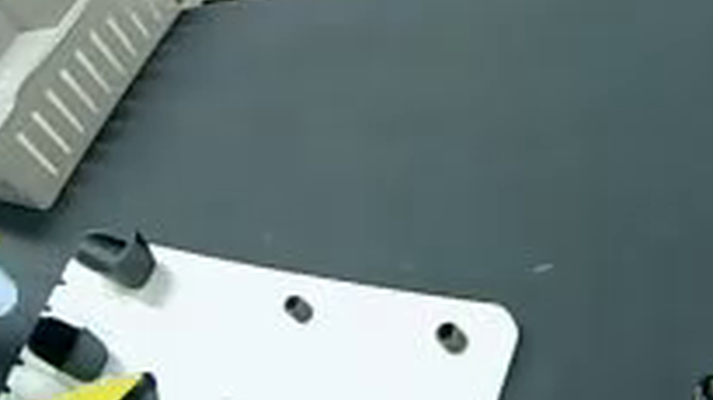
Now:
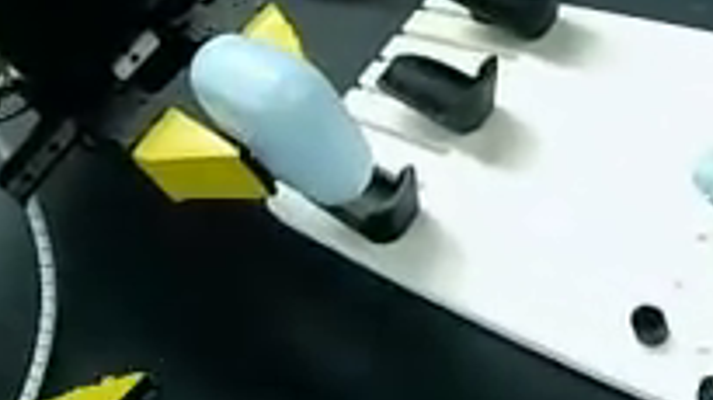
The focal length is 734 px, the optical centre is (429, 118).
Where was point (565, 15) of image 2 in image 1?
[163, 261]
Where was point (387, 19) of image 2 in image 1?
[54, 267]
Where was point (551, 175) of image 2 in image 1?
out of view
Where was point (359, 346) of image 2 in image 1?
out of view
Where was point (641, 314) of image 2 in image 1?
out of view
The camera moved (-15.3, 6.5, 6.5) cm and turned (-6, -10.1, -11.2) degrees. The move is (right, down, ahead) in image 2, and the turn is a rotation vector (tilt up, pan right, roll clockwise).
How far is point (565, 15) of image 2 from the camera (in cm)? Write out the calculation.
Match in image 1: (163, 261)
Lens distortion: too large to triangulate
Depth ≈ 35.6 cm
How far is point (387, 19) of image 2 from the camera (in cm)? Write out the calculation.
Match in image 1: (54, 267)
Lens distortion: too large to triangulate
Depth ≈ 42.9 cm
